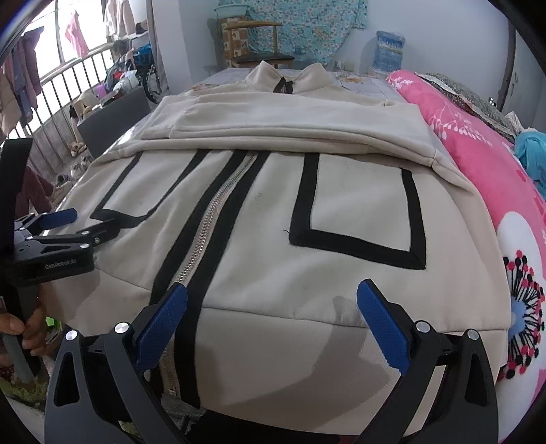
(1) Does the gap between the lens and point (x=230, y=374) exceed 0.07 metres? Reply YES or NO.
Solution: YES
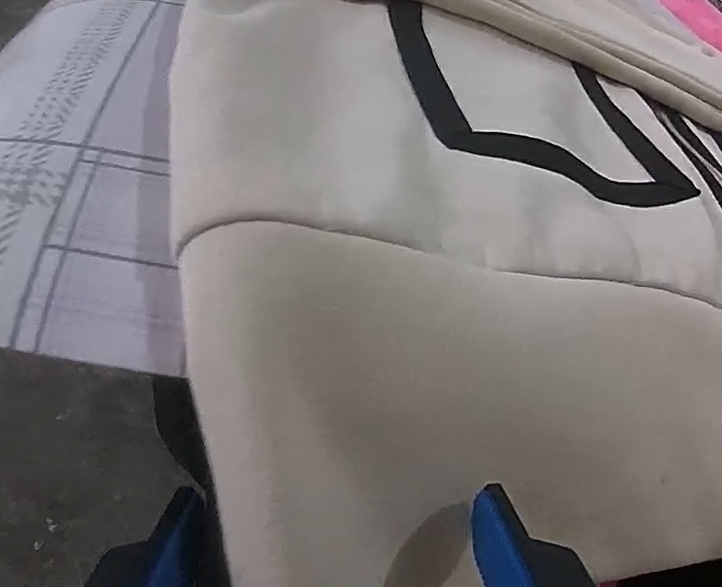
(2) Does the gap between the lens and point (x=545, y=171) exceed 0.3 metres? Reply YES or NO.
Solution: NO
